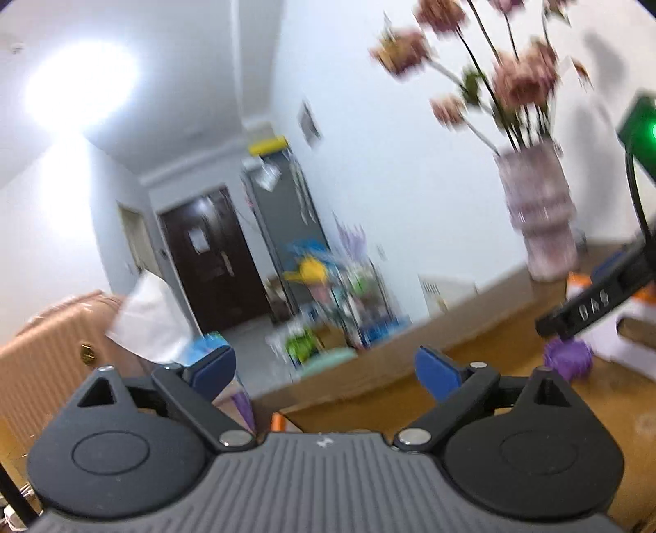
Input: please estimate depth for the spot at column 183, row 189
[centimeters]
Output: 420.6
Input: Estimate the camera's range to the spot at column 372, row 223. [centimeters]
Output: 180.0
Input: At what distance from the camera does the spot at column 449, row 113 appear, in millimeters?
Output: 449
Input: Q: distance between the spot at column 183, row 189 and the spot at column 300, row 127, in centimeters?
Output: 275.5
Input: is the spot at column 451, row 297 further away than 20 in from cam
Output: yes
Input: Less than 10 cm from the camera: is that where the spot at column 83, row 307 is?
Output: no
